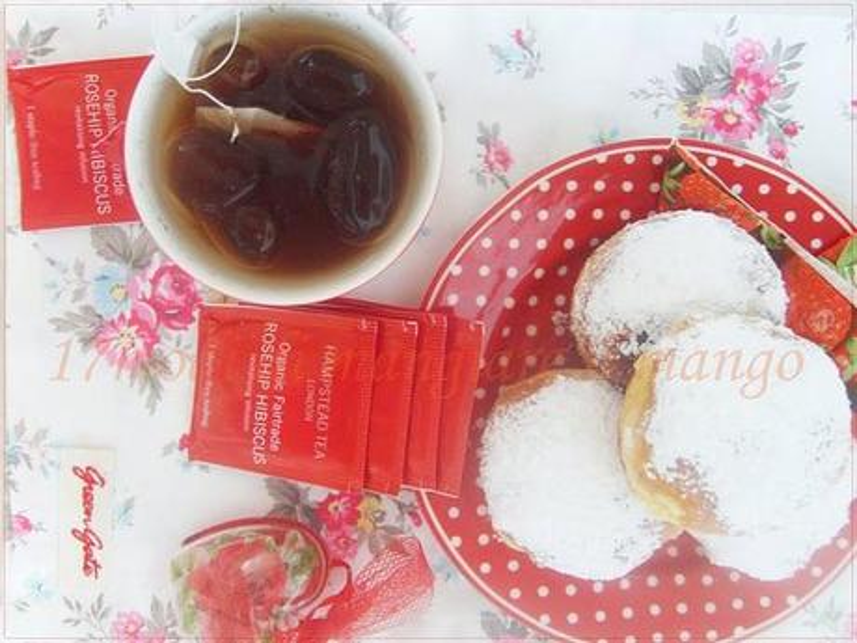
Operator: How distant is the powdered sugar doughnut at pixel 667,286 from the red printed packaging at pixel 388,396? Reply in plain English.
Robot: It comes to 11.6 centimetres.
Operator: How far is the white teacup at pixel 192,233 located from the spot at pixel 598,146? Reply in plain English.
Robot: That's roughly 17.5 centimetres.
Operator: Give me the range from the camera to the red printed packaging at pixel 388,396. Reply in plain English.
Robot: Approximately 59.2 centimetres.
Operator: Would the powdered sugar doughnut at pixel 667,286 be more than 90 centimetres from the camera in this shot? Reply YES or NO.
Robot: NO
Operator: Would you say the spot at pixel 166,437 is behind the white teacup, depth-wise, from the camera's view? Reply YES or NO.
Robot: YES
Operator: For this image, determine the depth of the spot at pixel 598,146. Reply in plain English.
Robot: Around 60.2 centimetres.
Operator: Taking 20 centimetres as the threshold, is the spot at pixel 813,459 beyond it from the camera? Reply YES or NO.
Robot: YES
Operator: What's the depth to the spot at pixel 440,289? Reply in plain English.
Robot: Close to 58.7 centimetres.
